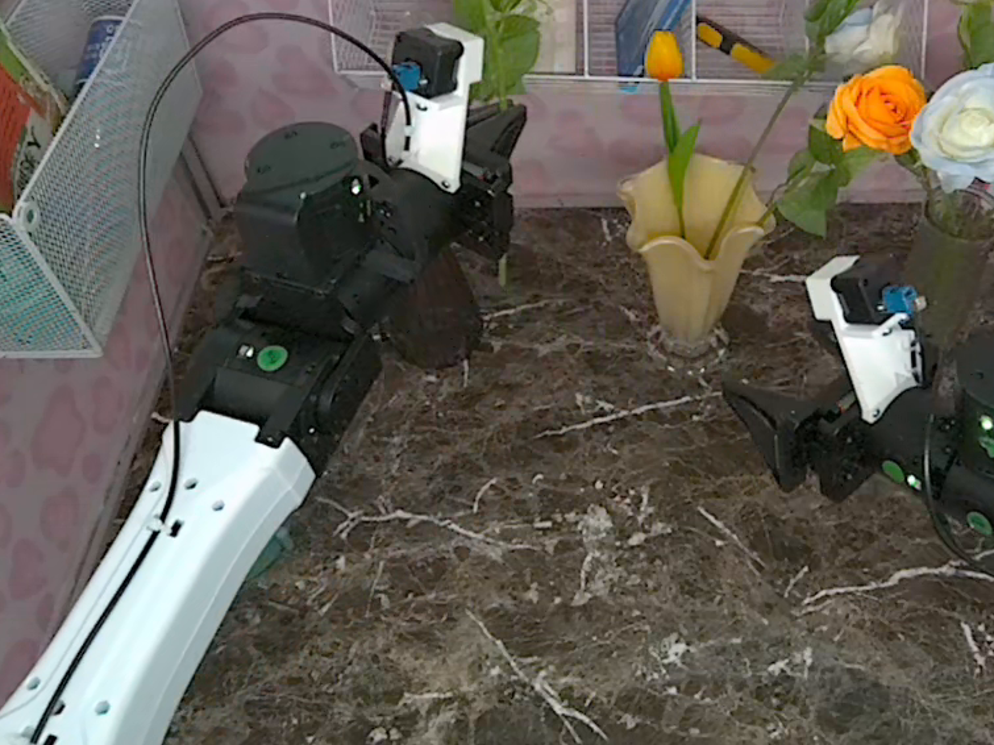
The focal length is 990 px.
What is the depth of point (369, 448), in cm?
101.4
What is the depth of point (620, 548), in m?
0.942
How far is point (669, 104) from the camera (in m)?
0.933
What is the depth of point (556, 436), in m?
1.026
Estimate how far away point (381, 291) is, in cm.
56.1
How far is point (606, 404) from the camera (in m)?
1.048
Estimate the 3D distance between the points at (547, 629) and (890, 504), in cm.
35.4
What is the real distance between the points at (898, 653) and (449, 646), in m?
0.401
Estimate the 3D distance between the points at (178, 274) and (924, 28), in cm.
90.9
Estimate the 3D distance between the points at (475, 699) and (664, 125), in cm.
54.2
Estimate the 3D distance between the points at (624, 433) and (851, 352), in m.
0.490
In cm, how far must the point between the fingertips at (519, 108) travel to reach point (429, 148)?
10.6
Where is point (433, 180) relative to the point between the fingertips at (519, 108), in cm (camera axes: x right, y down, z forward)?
-4.2, 5.8, -8.1
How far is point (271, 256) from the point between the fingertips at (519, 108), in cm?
23.1
